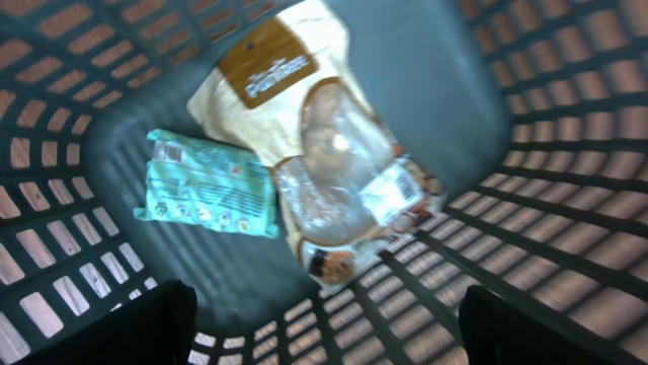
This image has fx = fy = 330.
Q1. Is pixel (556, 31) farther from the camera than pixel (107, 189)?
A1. No.

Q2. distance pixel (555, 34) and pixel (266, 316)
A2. Around 33.1 cm.

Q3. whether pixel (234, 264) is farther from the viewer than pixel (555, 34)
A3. Yes.

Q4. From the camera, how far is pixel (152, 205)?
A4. Around 27.2 cm.

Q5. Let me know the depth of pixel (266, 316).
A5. Around 30.6 cm.

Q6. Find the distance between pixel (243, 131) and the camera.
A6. Around 25.5 cm.

